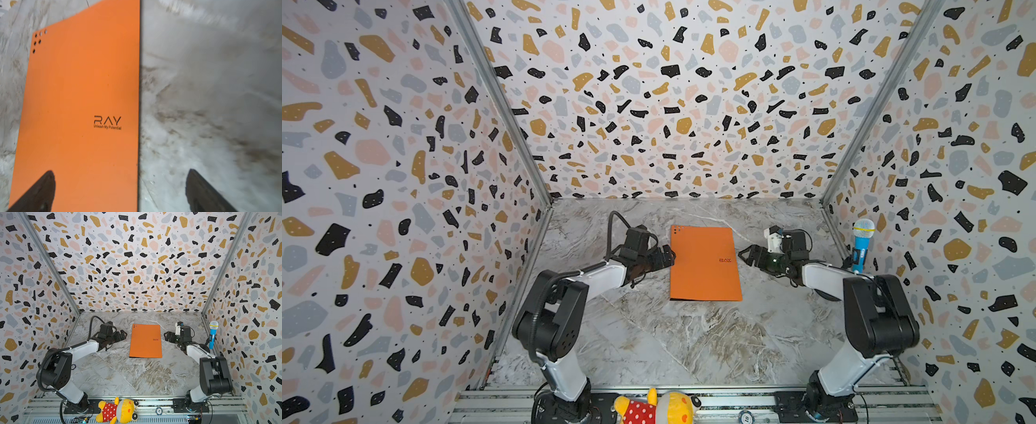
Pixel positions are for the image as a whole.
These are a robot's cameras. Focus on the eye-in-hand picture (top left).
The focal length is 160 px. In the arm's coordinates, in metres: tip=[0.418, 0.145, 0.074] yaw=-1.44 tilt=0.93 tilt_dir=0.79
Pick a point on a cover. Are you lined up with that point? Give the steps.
Cover: pixel (84, 107)
Spot straight below the gripper: (163, 159)
Error right in the picture ≈ -0.100 m
Error up in the picture ≈ 0.051 m
Picture right, in the arm's axes = (cos(yaw), sin(yaw)) = (cos(-1.44), sin(-1.44)) = (0.130, -0.991)
Picture up, in the arm's axes = (-sin(yaw), cos(yaw)) = (0.991, 0.130)
Move = error right · picture right + error up · picture up = -0.100 · (0.130, -0.991) + 0.051 · (0.991, 0.130) = (0.038, 0.106) m
Target = tip + move = (0.418, 0.145) + (0.038, 0.106) = (0.456, 0.251) m
Length of the move = √(0.038² + 0.106²) = 0.113 m
Lined up (within 0.02 m)? 0.113 ≥ 0.02, so no
